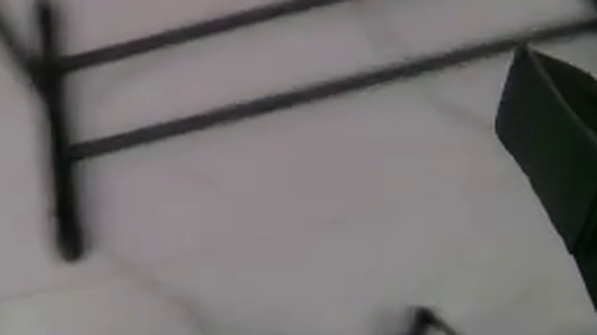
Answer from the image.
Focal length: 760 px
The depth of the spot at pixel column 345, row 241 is 873 mm.
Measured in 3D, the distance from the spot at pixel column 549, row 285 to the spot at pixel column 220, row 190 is 362 mm.
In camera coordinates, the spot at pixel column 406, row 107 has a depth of 947 mm.
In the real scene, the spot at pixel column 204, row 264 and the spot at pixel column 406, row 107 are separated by 309 mm, point to point.
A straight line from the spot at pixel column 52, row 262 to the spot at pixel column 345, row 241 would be 339 mm long.
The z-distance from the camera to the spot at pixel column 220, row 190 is 904 mm.
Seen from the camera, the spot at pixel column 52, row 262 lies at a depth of 865 mm.
